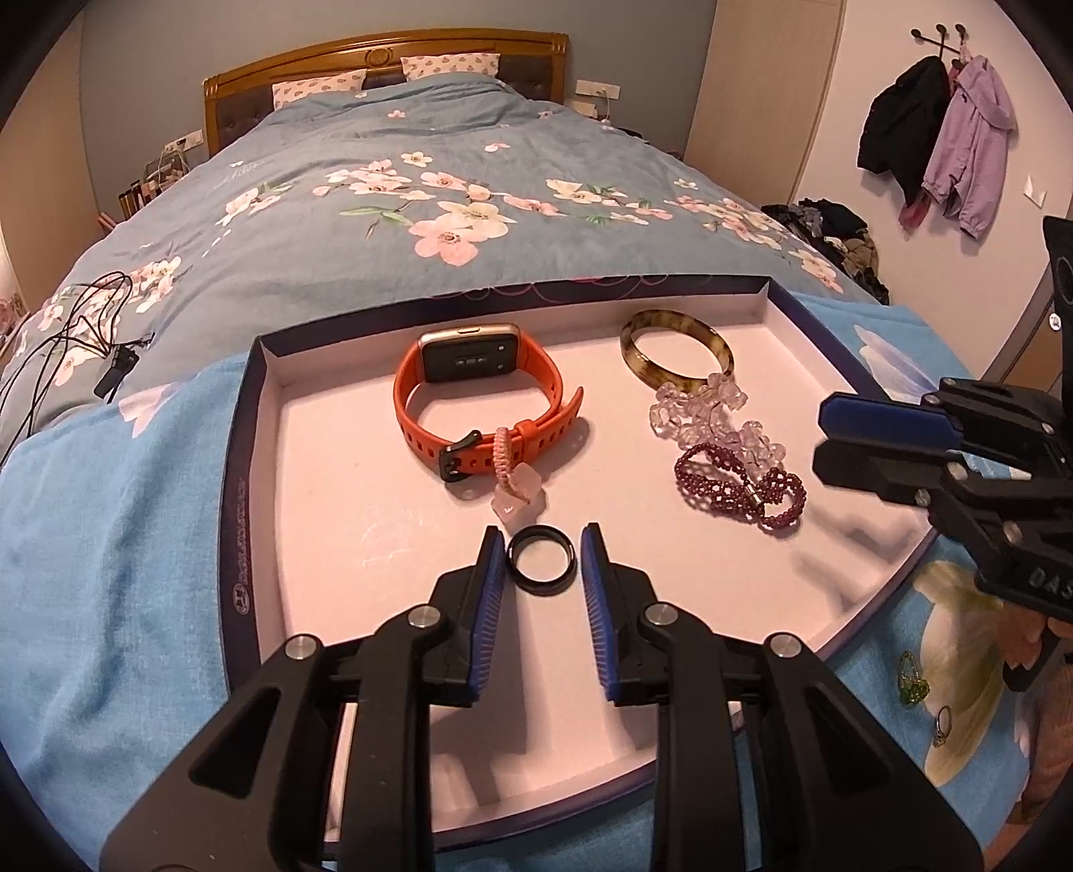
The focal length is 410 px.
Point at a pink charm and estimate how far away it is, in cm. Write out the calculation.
Location: (520, 504)
Endpoints: (499, 518), (541, 478)
Apparent span = sqrt((541 - 499)^2 + (518 - 478)^2) = 58 px
Actual span ≈ 1.9 cm
Depth = focal length * actual span / apparent span = 410 * 1.9 / 58 = 13.4 cm
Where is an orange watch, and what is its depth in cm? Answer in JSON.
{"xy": [482, 349], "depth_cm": 16.6}
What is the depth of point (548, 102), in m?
1.366
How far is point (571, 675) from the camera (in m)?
0.107
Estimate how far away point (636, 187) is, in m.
0.712
